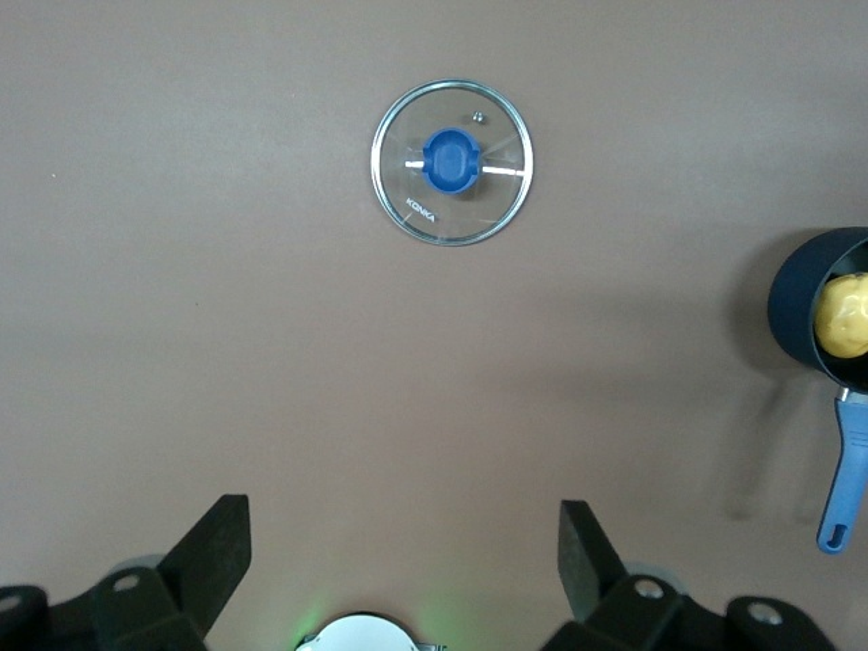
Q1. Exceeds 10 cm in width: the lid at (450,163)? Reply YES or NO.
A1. YES

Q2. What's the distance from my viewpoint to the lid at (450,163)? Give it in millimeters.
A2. 513

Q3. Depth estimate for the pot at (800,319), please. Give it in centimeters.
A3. 52.2

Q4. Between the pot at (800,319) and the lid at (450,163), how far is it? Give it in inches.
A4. 15.0

